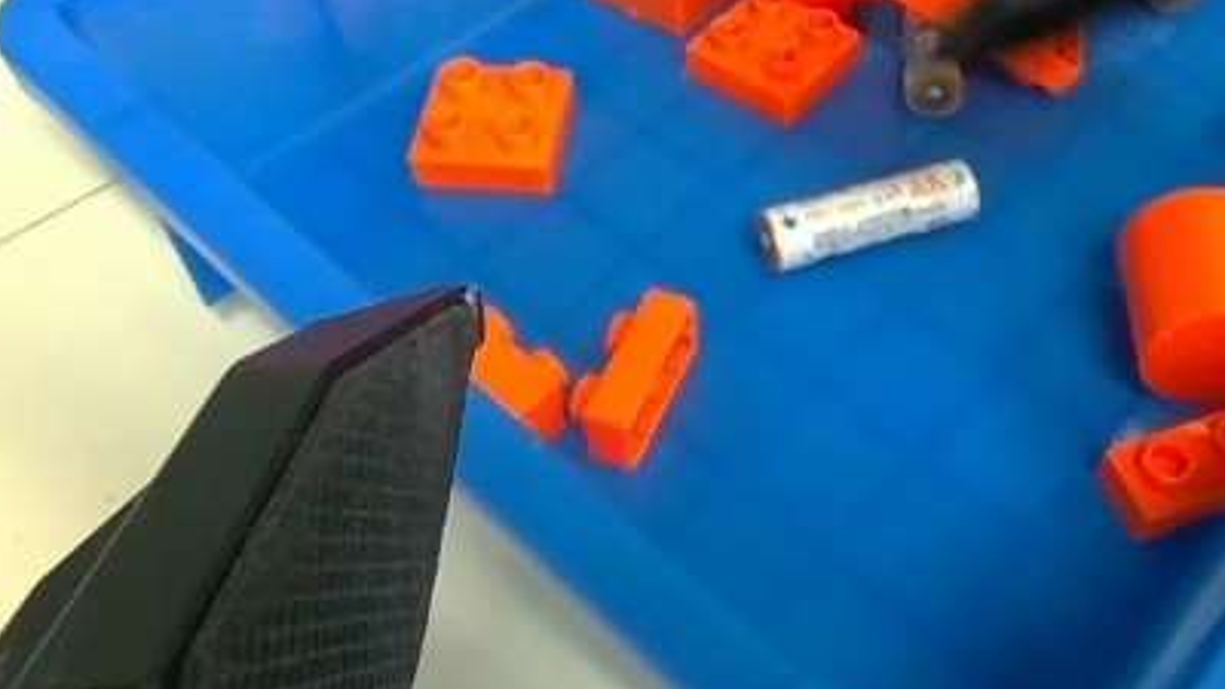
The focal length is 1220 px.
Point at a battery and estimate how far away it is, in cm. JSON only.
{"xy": [923, 200], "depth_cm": 25.2}
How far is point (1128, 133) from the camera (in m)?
0.283
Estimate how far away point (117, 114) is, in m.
0.199
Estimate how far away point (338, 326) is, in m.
0.088
